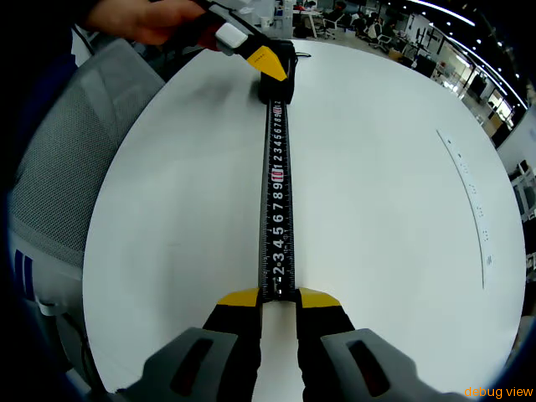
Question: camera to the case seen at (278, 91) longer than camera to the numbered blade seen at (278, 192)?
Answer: yes

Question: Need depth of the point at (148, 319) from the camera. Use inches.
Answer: 4.4 in

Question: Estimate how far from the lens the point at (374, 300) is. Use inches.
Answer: 4.8 in

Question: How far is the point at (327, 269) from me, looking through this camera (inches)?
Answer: 5.3 in

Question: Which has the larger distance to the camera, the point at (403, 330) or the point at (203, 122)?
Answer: the point at (203, 122)

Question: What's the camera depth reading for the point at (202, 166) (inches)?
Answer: 6.9 in

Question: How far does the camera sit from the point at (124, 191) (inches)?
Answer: 6.6 in

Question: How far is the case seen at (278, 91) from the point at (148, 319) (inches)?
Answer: 11.7 in

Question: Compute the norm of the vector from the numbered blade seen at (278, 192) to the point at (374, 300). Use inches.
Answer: 5.0 in

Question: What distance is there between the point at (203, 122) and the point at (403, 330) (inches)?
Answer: 13.2 in

